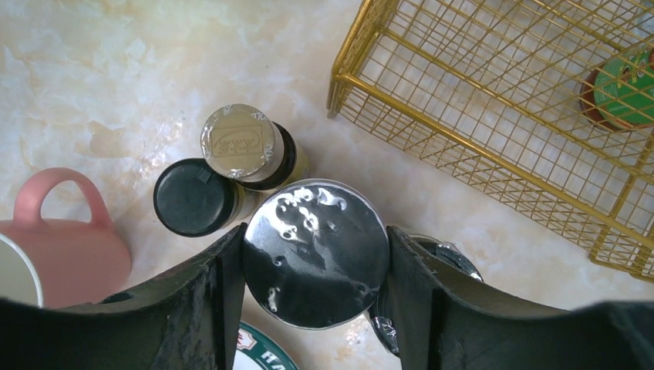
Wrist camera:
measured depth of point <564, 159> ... 28.0 cm
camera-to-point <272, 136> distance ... 12.3 cm
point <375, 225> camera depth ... 12.4 cm
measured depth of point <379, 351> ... 27.5 cm
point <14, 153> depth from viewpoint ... 26.8 cm
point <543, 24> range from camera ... 27.8 cm
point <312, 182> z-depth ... 12.6 cm
